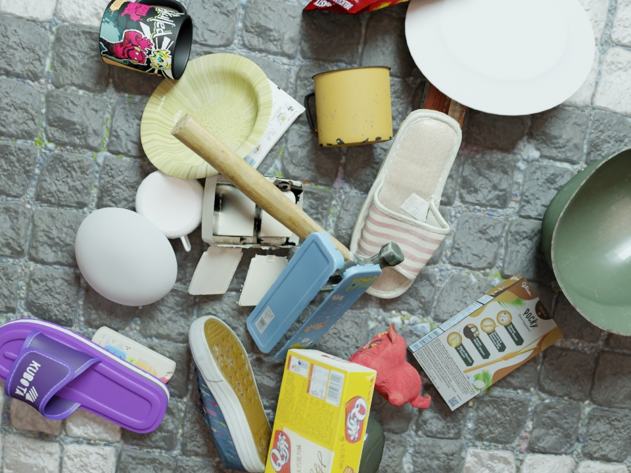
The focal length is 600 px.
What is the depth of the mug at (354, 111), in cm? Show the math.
Edge pixels: (305, 106), (391, 106)
Physical span ≈ 11.3 cm
Span in the image = 391 − 305 = 86 px
Distance from the camera = focal length × physical span / span in the image = 600 × 11.3 / 86 = 78.8 cm
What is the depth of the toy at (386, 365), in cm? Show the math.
Edge pixels: (371, 339), (427, 408)
Physical span ≈ 12.2 cm
Span in the image = √((427 − 371)² + (408 − 339)²) = 89 px
Distance from the camera = focal length × physical span / span in the image = 600 × 12.2 / 89 = 82.2 cm
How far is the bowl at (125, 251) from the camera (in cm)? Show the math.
Edge pixels: (75, 257), (176, 257)
Physical span ≈ 13.3 cm
Span in the image = 176 − 75 = 101 px
Distance from the camera = focal length × physical span / span in the image = 600 × 13.3 / 101 = 79.0 cm
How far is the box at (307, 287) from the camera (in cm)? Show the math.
Edge pixels: (339, 250), (262, 352)
Physical span ≈ 16.8 cm
Span in the image = √((339 − 262)² + (352 − 250)²) = 128 px
Distance from the camera = focal length × physical span / span in the image = 600 × 16.8 / 128 = 78.8 cm
